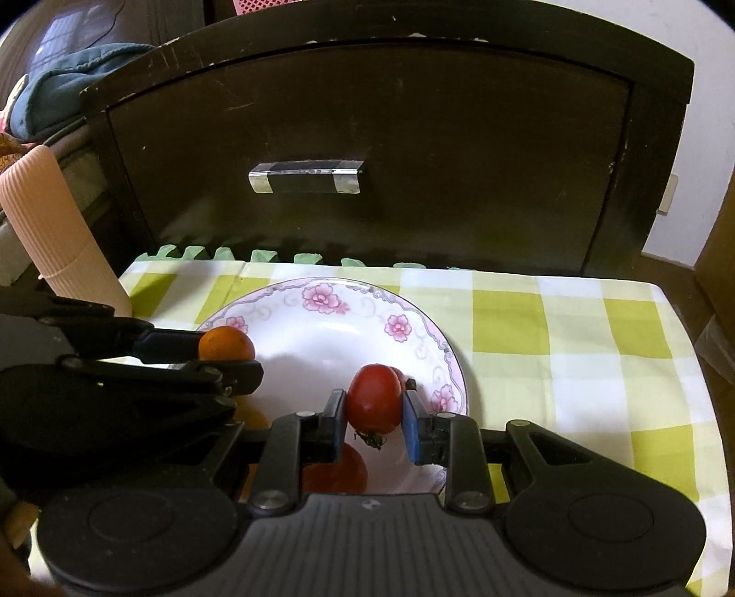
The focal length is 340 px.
> Compute the depth of the surface at 350,234 in camera coordinates. Answer in meters. Roughly is fine. Digits only.
0.28
> So how far away from us is the surface at 478,444 in this picture (meters)? Roughly is fine. Digits only.
0.08
> Where in the image can you see the green-checked cloth?
551,349
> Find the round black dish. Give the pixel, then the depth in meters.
Not visible
